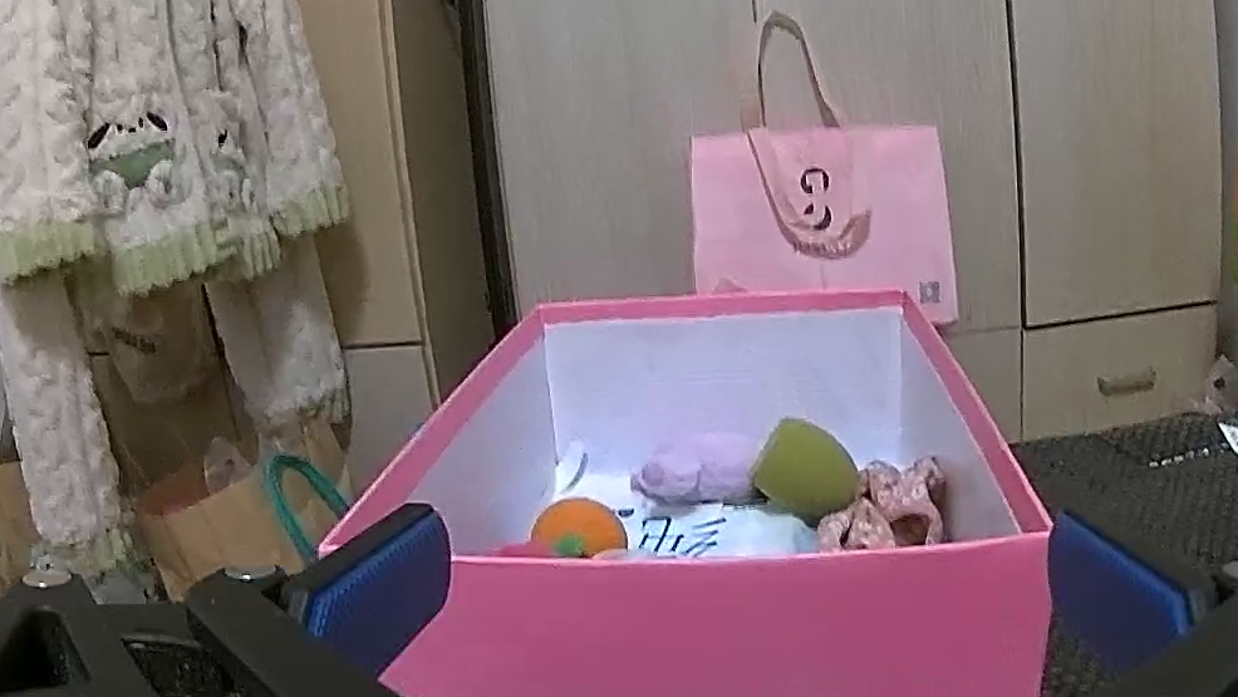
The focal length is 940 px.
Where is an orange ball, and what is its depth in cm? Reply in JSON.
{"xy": [578, 528], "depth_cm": 37.8}
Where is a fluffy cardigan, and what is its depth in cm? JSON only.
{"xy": [145, 123], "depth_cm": 87.7}
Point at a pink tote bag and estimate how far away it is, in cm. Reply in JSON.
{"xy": [823, 211], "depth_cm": 113.9}
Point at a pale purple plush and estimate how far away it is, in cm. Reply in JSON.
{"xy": [697, 465], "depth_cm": 43.8}
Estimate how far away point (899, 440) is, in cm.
51.4
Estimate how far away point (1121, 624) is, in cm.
11.0
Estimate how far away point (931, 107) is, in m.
1.232
